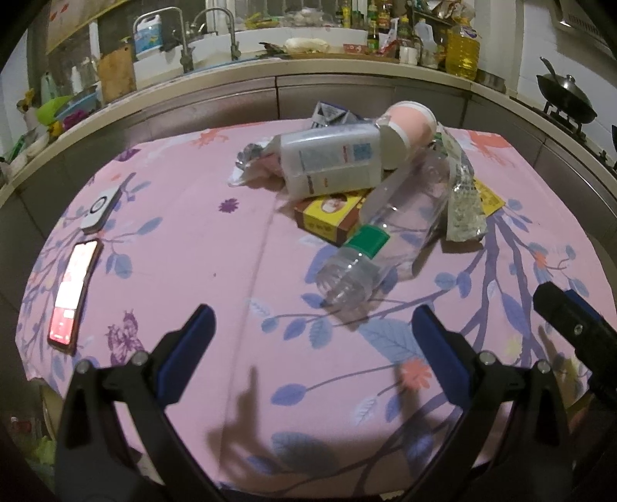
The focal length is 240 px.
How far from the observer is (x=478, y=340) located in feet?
0.509

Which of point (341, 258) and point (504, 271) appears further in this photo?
point (504, 271)

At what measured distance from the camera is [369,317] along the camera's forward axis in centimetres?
18.0

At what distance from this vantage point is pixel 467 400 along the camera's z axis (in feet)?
0.173

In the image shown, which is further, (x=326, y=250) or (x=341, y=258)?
(x=326, y=250)

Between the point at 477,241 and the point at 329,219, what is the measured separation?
0.173 meters

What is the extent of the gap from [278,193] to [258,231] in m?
0.064

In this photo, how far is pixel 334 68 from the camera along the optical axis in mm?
530

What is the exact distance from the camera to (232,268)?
0.213 metres

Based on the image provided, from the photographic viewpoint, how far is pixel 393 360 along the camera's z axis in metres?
0.157

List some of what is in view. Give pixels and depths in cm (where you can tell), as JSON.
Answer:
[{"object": "phone", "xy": [75, 290]}, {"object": "yellow box", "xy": [328, 216], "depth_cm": 21.6}, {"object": "pink cup", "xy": [410, 126], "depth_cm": 21.1}, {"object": "clear bottle", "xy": [385, 247]}, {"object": "white container", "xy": [331, 162], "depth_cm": 20.5}]

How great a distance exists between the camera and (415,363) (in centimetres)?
15.3

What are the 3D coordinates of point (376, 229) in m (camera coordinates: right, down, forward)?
(0.048, -0.011, 0.171)

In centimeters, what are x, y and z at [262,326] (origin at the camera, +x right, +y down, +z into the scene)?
(-3.9, 6.4, 17.8)

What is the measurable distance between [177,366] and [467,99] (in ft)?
3.628

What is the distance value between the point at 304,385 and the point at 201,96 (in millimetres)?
662

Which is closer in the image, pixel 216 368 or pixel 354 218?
pixel 216 368

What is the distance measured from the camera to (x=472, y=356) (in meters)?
0.065
